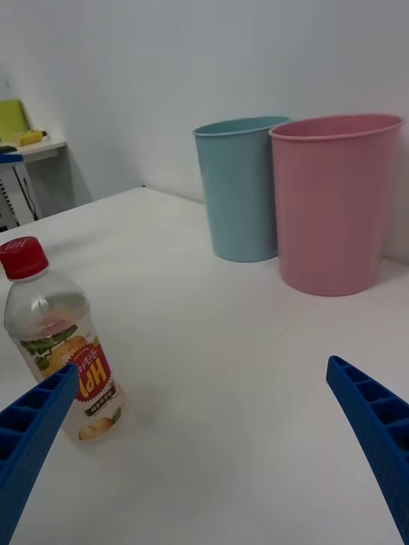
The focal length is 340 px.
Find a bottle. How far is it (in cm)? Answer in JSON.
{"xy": [60, 341], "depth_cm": 26.8}
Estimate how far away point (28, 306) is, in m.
0.256
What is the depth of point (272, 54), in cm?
56.9
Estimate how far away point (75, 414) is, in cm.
30.6
